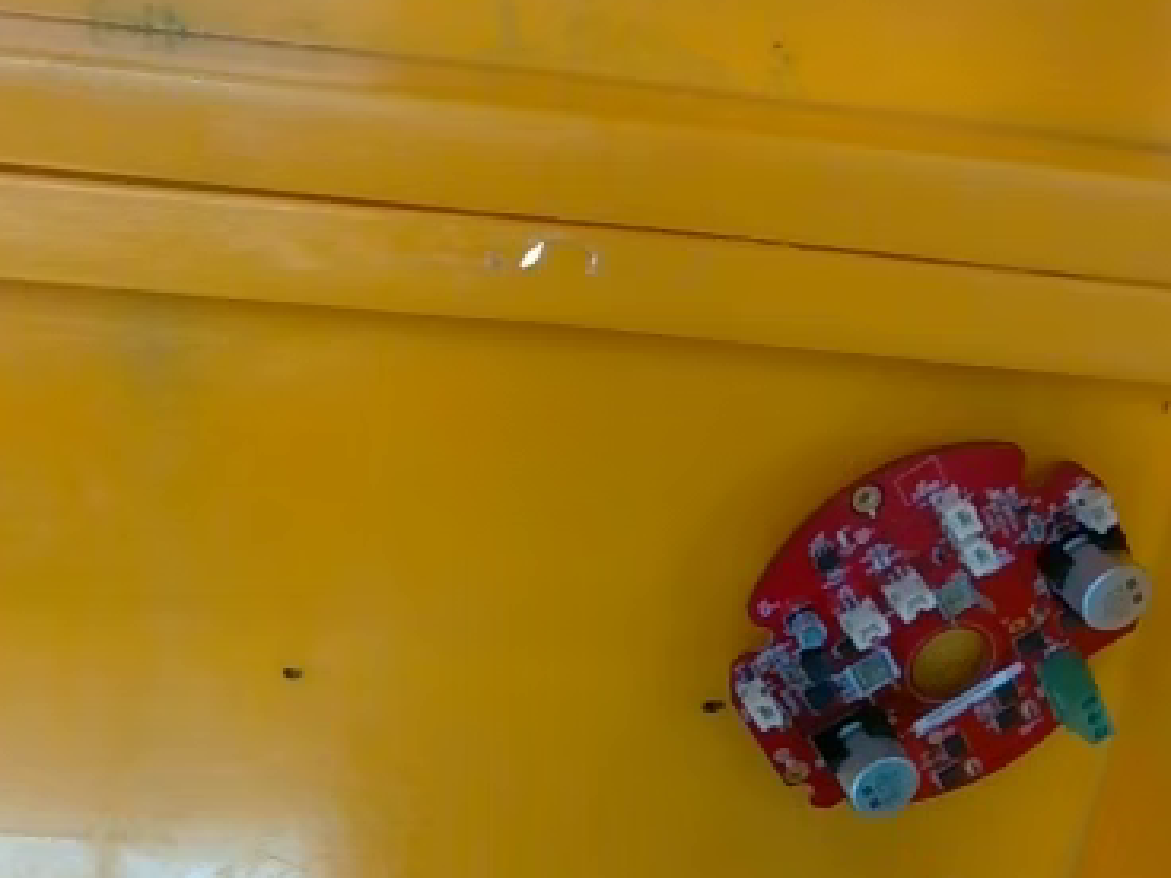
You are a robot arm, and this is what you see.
A grasp on the circuit board at (953,615) requires a jaw opening of about 8.7 cm.
Between the glossy yellow bin at (338,233) and the circuit board at (953,615), the greater distance from the camera belongs to the circuit board.
